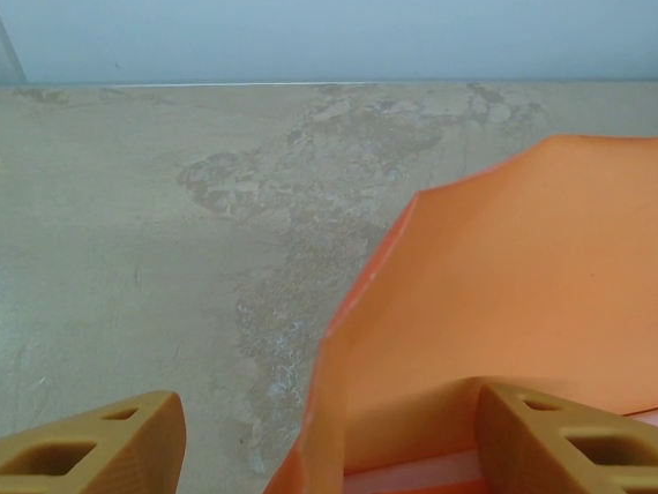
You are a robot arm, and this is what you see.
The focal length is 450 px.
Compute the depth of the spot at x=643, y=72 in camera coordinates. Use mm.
642 millimeters
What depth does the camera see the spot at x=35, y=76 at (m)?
0.498 meters
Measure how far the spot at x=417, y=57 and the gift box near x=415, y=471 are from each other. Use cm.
55.3 centimeters
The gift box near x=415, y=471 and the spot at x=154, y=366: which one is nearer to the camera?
the gift box near x=415, y=471
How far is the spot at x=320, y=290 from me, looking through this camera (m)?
0.301 meters
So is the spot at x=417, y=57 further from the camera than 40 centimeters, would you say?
yes
